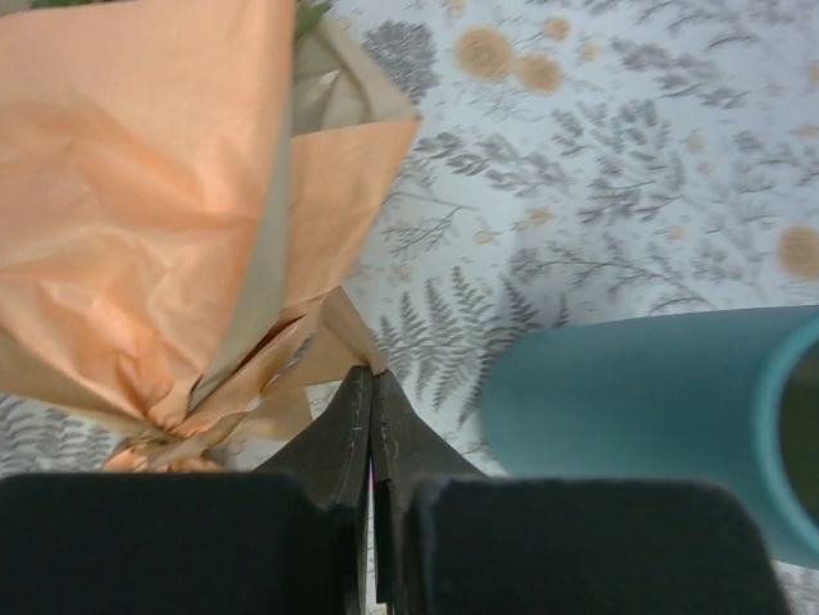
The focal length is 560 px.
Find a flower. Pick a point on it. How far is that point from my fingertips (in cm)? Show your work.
Where the fingertips would meet: at (372, 382), depth ≈ 14.9 cm
Flower: at (484, 50), depth ≈ 37.5 cm
Ahead = object depth - fingertip depth = 37.5 - 14.9 = 22.6 cm
Right of the fingertips ≈ 7.5 cm
Down from the fingertips ≈ -19.8 cm
Total distance = √(ahead² + right² + down²) = √(22.6² + 7.5² + (-19.8)²) = 31.0 cm
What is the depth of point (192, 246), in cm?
26.1
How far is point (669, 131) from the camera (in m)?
0.383
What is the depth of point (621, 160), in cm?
37.6
